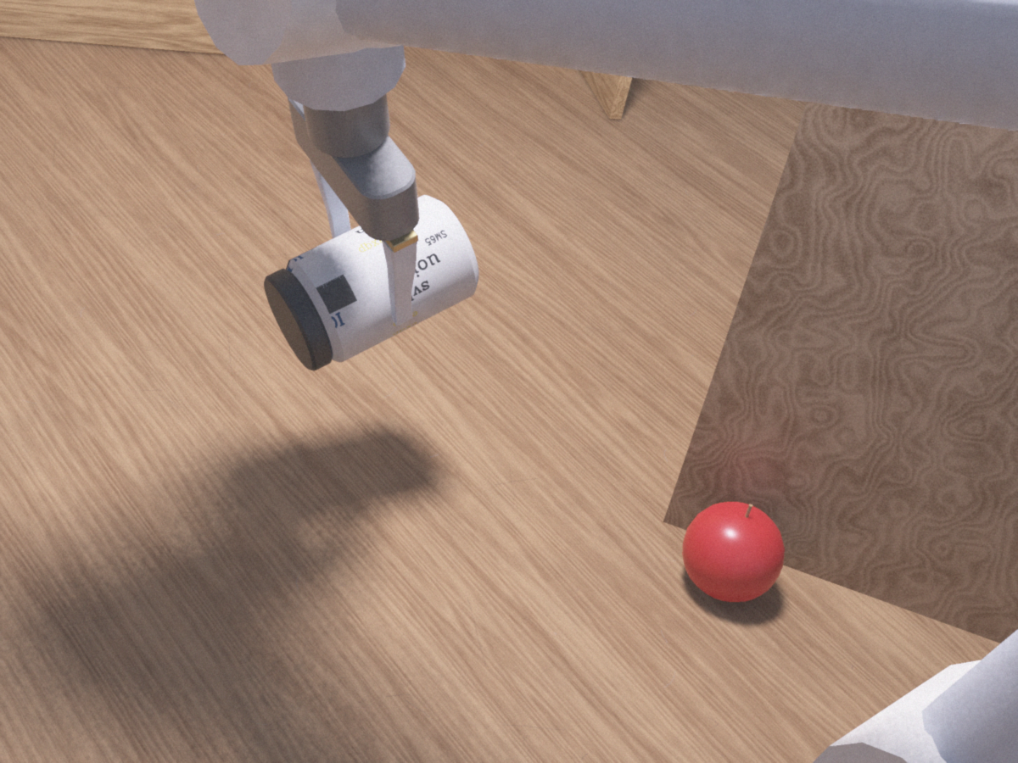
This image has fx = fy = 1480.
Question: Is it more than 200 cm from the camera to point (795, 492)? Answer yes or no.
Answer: No

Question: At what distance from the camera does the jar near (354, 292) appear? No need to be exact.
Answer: Along the camera's viewing axis, the jar near (354, 292) is 92 cm out.

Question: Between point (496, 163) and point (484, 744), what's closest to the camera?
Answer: Looking at point (496, 163) and point (484, 744), the camera sits closer to point (484, 744).

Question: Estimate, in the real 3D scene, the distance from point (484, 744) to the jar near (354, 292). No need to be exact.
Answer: Straight-line distance, point (484, 744) to the jar near (354, 292): 29 cm.

